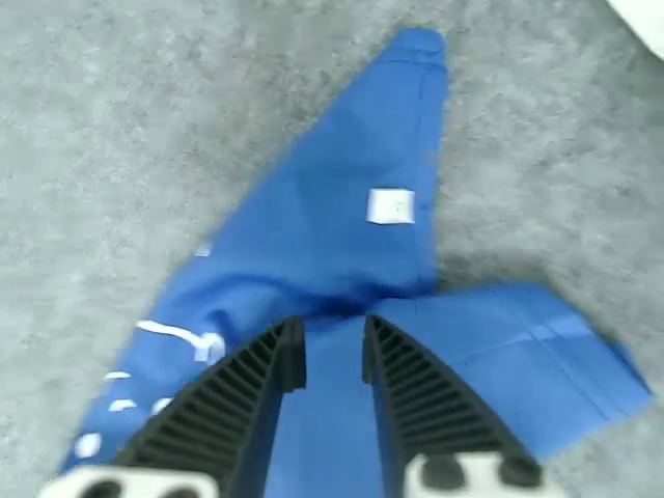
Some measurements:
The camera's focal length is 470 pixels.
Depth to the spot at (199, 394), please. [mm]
98 millimetres
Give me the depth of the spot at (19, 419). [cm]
24.6 centimetres
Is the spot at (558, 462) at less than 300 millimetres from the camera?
Yes
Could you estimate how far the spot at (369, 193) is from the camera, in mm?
205 millimetres
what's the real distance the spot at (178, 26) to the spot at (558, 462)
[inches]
10.2 inches
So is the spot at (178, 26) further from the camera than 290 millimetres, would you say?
No
